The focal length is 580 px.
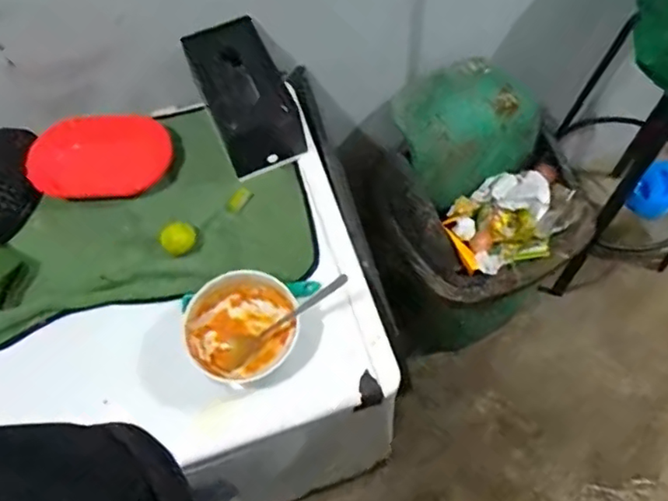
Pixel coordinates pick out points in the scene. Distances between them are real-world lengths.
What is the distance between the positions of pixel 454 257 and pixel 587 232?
0.898 ft

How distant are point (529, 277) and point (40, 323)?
2.645 ft

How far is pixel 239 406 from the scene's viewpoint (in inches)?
26.96

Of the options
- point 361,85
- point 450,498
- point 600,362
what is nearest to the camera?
point 361,85

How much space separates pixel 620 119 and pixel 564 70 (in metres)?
0.339

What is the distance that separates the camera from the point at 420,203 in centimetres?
107.2

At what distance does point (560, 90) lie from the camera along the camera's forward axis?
5.685 ft

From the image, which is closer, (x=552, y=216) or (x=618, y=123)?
(x=552, y=216)

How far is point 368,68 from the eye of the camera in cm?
99.7

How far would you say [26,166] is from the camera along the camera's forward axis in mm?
799

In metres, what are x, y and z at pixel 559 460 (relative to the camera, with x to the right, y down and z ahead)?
(0.536, 0.500, 1.365)

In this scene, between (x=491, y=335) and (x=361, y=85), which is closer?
(x=361, y=85)

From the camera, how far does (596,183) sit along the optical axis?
149.8 cm

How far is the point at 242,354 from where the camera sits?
0.690m

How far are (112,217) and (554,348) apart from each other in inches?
48.98

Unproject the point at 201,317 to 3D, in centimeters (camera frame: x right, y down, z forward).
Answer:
(-15.8, 7.9, 70.0)

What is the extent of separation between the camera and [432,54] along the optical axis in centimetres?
106.6

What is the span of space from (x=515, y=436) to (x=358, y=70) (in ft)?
3.100

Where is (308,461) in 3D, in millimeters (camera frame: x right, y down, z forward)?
(-51, 426, 1179)

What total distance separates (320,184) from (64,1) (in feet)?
1.271

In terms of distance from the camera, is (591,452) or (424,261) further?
(591,452)

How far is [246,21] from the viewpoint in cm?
82.2

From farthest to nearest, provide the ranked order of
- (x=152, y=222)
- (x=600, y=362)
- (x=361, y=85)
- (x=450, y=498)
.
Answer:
(x=600, y=362) → (x=450, y=498) → (x=361, y=85) → (x=152, y=222)
